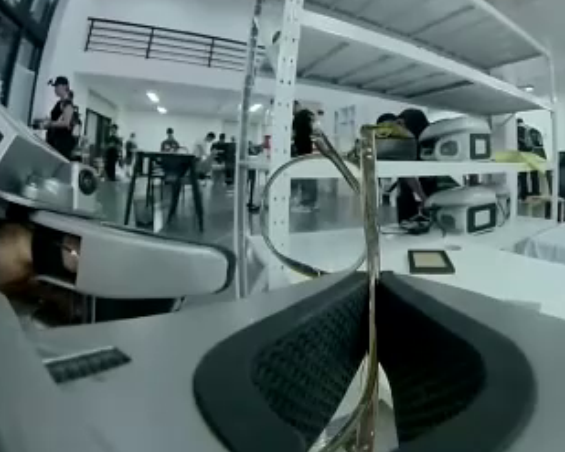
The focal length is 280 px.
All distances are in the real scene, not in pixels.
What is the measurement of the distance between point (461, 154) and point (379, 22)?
90.8cm

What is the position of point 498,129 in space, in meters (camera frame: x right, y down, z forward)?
(1.709, -0.695, 1.659)

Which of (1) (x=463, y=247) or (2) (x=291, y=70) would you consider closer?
(2) (x=291, y=70)

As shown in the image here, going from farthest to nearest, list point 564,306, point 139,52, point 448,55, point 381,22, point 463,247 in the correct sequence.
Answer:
point 139,52 > point 448,55 > point 381,22 > point 463,247 > point 564,306

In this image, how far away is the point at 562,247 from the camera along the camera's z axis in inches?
32.33

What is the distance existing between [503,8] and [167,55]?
6.538 meters

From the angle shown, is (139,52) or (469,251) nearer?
(469,251)

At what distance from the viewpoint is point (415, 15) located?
1.046 meters

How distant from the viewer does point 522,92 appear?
0.977 m

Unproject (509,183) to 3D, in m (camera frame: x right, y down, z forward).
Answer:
(1.786, -0.227, 1.719)

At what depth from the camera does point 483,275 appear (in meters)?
0.561

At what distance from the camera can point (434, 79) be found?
1.036 meters

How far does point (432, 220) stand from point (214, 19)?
6.482 m

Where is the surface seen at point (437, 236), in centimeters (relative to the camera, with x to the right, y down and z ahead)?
(74.8, 9.2, 125.0)

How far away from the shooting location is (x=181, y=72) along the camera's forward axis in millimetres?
5737

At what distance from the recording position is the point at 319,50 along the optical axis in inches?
34.19

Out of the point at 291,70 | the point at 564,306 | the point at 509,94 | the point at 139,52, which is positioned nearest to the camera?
the point at 564,306

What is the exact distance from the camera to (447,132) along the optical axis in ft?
3.845

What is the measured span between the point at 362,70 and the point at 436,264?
88.7 centimetres

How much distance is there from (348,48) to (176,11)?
6.413 metres

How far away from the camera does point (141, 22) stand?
503.1 centimetres

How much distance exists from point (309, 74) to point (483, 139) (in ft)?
3.267

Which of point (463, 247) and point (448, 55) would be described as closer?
point (463, 247)
